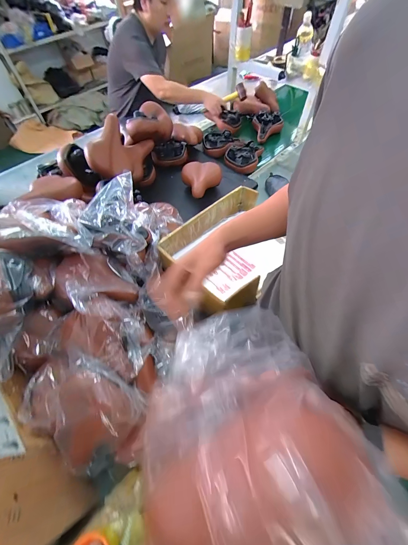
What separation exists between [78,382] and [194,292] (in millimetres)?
377

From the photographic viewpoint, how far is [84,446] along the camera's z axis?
0.51 m

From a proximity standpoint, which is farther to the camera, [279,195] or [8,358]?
[8,358]

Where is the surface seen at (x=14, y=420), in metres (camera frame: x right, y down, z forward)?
(-0.434, 0.339, 0.521)

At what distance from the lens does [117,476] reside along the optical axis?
590 mm

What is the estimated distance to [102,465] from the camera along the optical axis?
1.919 feet

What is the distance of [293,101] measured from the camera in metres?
1.87

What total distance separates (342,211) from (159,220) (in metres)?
0.73

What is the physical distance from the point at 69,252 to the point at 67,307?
171mm

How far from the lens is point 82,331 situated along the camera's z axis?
0.61 metres

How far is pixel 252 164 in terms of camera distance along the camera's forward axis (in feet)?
3.91

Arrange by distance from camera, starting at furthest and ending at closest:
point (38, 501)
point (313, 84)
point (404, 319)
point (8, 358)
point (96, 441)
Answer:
point (313, 84) → point (8, 358) → point (96, 441) → point (38, 501) → point (404, 319)

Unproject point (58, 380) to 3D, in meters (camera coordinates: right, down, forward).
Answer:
(-0.408, 0.300, 0.637)

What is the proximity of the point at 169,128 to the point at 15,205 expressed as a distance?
2.674 ft

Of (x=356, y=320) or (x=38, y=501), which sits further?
(x=38, y=501)

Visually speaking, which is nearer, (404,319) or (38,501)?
(404,319)

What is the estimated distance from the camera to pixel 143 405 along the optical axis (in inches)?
22.69

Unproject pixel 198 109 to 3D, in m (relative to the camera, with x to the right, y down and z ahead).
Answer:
(-0.040, -1.146, 1.598)

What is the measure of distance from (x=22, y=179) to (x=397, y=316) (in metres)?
1.72

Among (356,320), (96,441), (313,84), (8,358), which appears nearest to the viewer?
(356,320)

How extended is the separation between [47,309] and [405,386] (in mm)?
807

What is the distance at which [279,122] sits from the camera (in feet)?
4.46

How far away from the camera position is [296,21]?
1.82 metres
